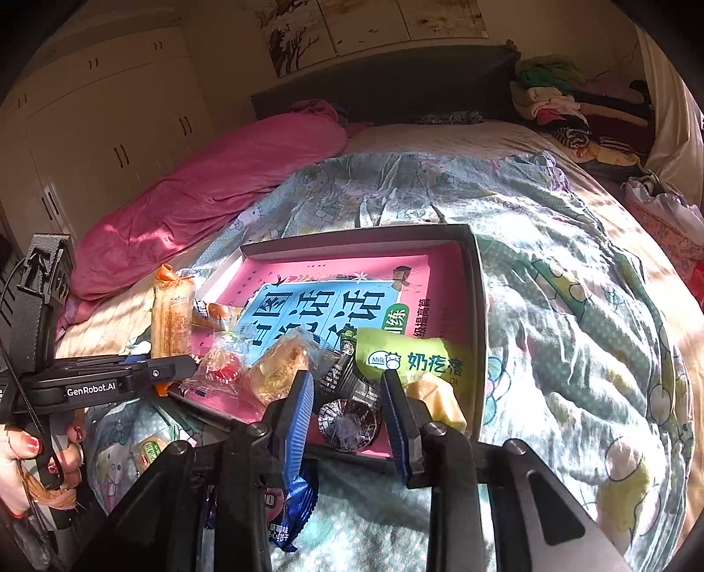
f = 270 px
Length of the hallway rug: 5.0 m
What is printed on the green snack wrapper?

Chinese characters and a small cartoon cow

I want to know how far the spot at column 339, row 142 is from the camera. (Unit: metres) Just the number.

0.965

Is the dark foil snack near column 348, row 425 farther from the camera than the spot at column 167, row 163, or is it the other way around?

spot at column 167, row 163

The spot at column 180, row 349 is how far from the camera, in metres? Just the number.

0.184

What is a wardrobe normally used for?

Storing clothes

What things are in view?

There is a bed with a patterned blanket, a pink cover, a shallow box, wrapped snacks, a pink and blue book, folded clothes, a wardrobe and black grippers.

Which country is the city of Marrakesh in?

Marrakesh is in Morocco.

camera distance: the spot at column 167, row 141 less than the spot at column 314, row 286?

No

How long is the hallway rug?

The hallway rug is 5.0 m long.

